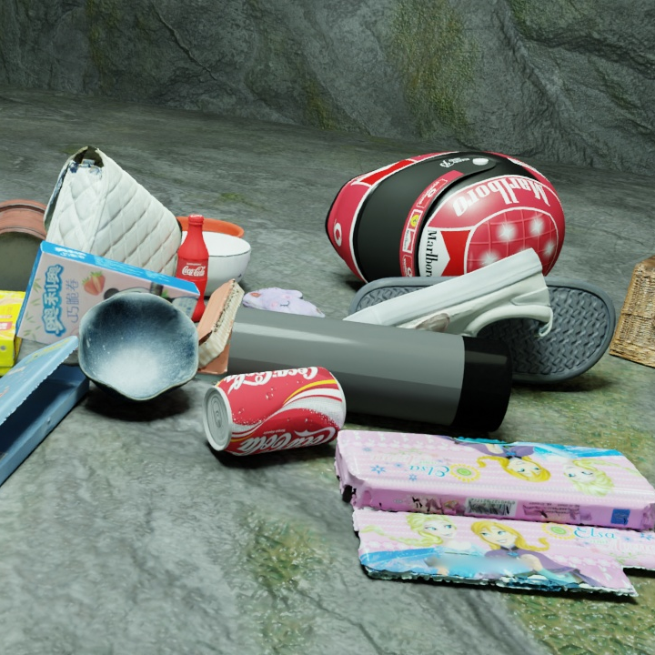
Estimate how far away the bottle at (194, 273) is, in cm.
93.7
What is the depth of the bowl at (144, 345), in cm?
74.4
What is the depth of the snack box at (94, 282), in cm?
78.1
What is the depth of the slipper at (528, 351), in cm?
88.7
